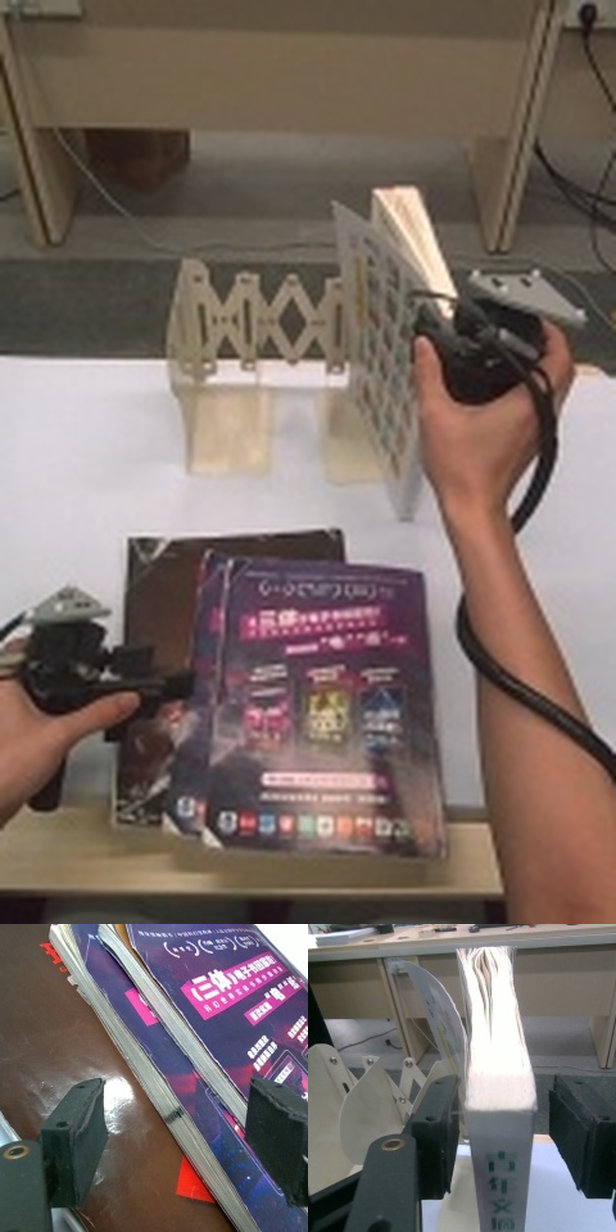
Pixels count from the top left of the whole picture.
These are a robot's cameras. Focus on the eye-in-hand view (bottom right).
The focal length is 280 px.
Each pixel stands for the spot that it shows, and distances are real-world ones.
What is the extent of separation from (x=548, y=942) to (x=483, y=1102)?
1.38 metres

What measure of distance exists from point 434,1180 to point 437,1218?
0.28 metres

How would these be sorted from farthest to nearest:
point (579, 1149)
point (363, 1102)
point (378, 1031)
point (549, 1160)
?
point (378, 1031) → point (549, 1160) → point (363, 1102) → point (579, 1149)

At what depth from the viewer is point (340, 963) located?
1538 millimetres

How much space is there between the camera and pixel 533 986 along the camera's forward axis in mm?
1384

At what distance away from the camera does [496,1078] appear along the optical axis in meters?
0.07

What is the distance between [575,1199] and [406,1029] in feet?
5.15

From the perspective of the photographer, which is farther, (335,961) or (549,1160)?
(335,961)

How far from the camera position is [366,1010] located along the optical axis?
1.70m

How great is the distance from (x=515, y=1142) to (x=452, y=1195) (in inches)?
11.46

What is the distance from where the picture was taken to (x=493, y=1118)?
6.6 centimetres

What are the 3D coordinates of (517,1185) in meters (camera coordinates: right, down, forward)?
(0.017, 0.032, 0.081)

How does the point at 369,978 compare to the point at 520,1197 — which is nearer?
the point at 520,1197

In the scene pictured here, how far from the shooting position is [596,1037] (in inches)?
68.16

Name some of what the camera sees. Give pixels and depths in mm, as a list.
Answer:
- book [498, 1104]: 66 mm

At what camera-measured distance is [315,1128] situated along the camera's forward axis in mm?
331

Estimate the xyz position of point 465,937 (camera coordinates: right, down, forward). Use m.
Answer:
(0.017, -0.669, 1.325)

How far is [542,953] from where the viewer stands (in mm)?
1280
